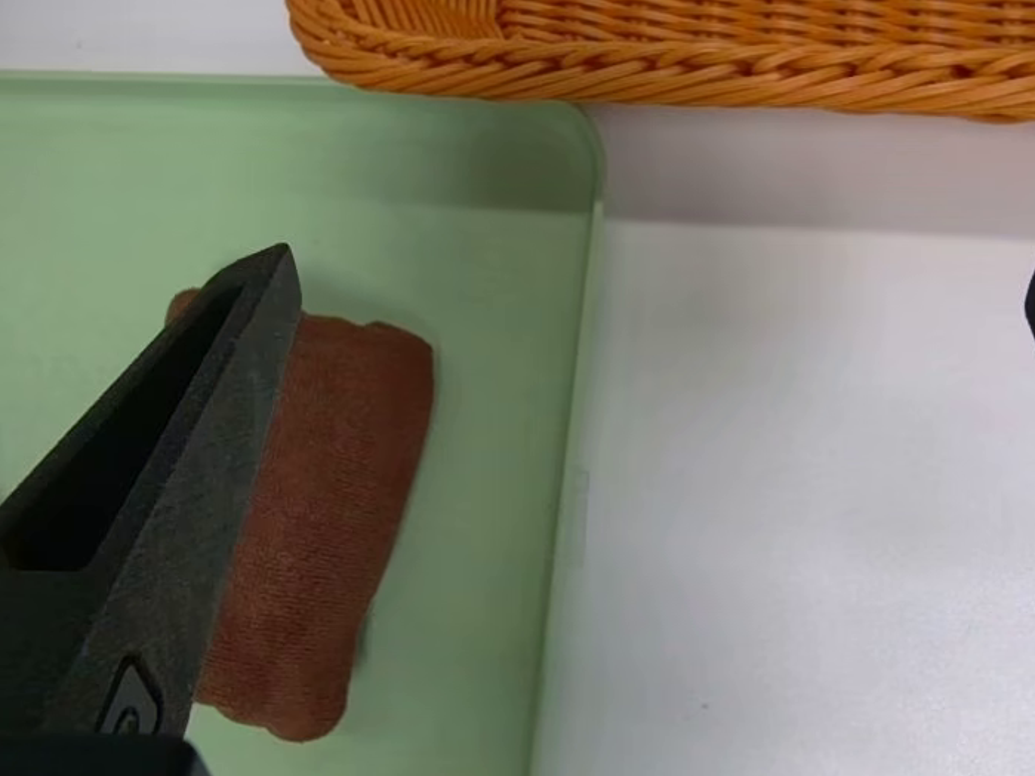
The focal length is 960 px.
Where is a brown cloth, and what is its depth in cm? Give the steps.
Pixel: (348, 430)
Edge pixels: (265, 727), (377, 325)
Apparent size = √((377 - 265)² + (727 - 325)²) = 417 px
True size ≈ 11.8 cm
Distance = focal length × true size / apparent size = 960 × 11.8 / 417 = 27.2 cm
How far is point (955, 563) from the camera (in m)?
0.288
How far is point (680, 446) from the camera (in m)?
0.311
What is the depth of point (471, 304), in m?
0.332
